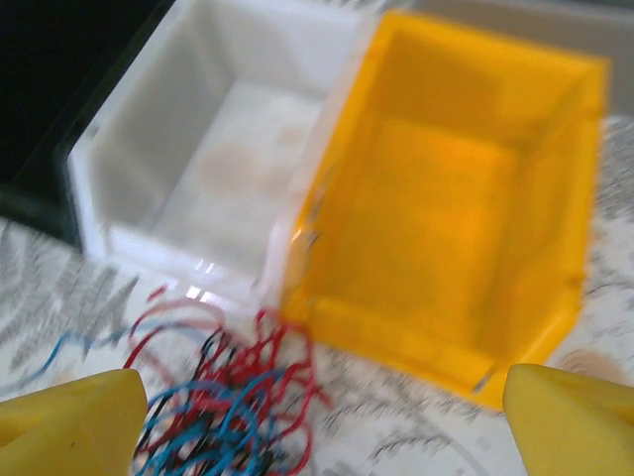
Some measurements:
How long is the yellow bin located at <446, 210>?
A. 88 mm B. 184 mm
B. 184 mm
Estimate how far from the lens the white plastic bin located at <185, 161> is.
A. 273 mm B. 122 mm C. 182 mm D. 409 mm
A. 273 mm
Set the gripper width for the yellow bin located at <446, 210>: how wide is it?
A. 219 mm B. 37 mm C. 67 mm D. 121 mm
D. 121 mm
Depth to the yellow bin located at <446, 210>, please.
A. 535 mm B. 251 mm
B. 251 mm
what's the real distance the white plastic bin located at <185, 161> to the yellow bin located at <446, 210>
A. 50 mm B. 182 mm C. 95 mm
B. 182 mm
